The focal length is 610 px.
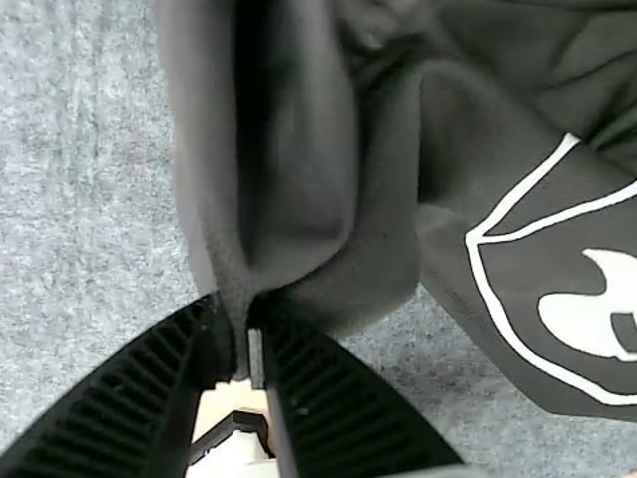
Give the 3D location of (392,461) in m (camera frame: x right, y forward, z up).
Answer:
(0.010, 0.088, -0.031)

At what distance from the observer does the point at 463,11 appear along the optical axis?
16.7 cm

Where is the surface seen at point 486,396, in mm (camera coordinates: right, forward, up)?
(70, 269, -66)

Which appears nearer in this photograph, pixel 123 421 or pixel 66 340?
pixel 123 421

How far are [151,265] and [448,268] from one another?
0.10m

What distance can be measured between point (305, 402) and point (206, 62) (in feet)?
0.28

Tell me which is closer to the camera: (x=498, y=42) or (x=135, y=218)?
(x=498, y=42)

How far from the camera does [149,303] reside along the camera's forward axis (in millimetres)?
230

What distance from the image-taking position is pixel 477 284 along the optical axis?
8.46 inches

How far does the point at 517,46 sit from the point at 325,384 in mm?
117

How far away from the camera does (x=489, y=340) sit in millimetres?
228

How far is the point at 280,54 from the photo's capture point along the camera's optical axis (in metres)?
0.16

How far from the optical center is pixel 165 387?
0.334 ft

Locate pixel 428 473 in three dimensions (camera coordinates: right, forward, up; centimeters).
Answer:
(1.4, 8.3, -3.1)

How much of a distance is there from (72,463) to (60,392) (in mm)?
185

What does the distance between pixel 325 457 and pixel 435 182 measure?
12.2 centimetres

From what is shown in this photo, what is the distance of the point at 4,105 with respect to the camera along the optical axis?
0.19 metres

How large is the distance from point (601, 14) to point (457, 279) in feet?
0.30

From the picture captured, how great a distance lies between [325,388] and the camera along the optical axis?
0.338 ft

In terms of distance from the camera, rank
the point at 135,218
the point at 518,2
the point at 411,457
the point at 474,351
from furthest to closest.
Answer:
the point at 474,351 → the point at 135,218 → the point at 518,2 → the point at 411,457

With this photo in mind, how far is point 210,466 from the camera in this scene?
27.1cm

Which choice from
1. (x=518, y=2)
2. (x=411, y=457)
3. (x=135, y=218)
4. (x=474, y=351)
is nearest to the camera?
(x=411, y=457)
